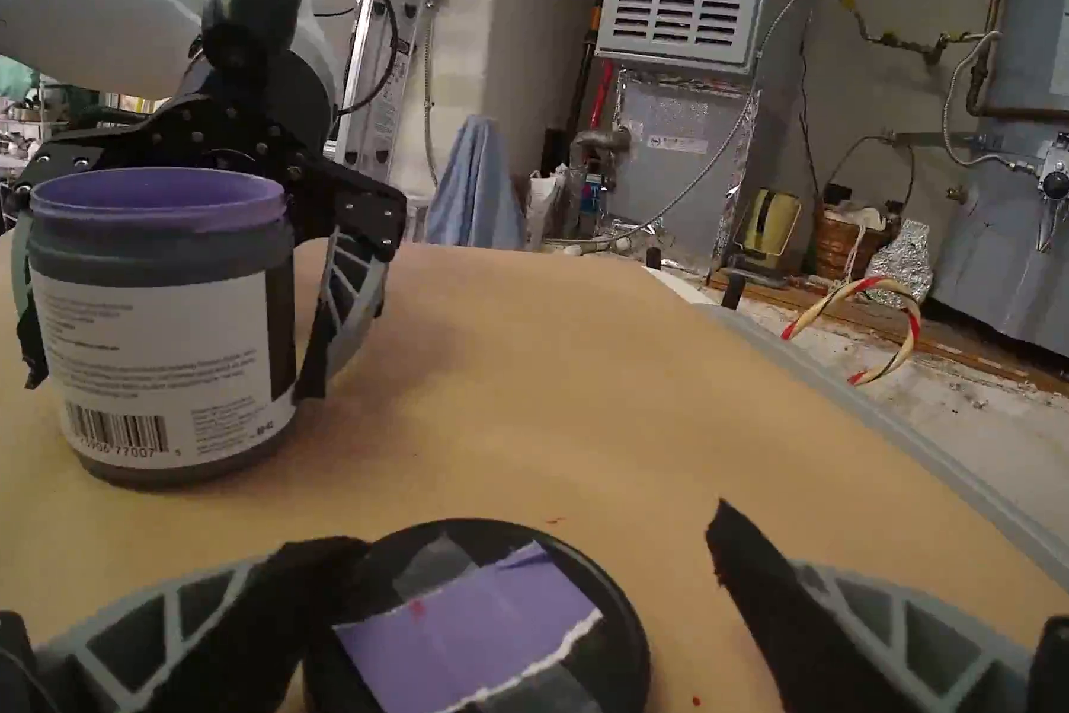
To grasp the paint jar at pixel <159, 266>, what opening width is needed? around 0.066 metres
